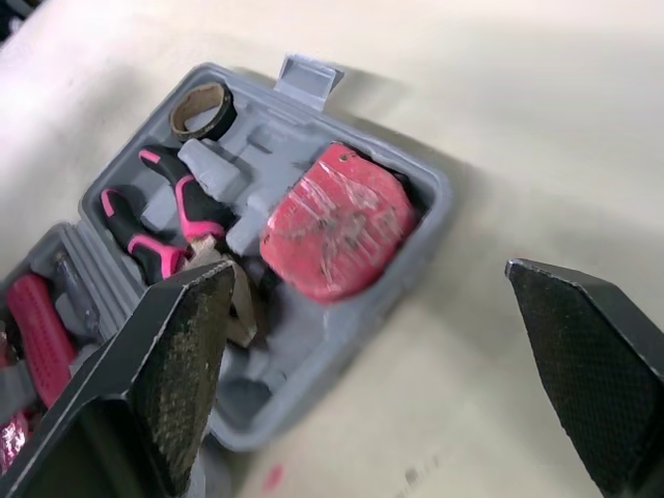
Estimate how far the spot at (608, 409) lies from the spot at (172, 241) in the physical scene. Report lengths in m. Tell me briefly.
Looks like 0.200 metres.

Straight-line distance, the spot at (412, 390) to the spot at (310, 252)? Report lengths in m. Answer in a sentence.
I get 0.059 metres.

What's the as-the-crow-flies distance from the spot at (94, 139) to the spot at (358, 351)? Report lengths in m. Tell me briefly.
Around 0.302 metres, point to point.

The spot at (172, 241) vs the spot at (358, 351): is the first one nearer the camera?
nope

I want to know how far the spot at (310, 252) is from the camera. Report lengths in m. Tell me briefly.
Somewhere near 0.149 metres.

If I'm looking through this camera, how far away is the spot at (412, 390)? Report lengths in m. Answer in a sentence.
Its depth is about 0.135 metres.

What's the camera's distance to the spot at (94, 139)? Report lengths in m. Tell me briefly.
Estimated at 0.329 metres.

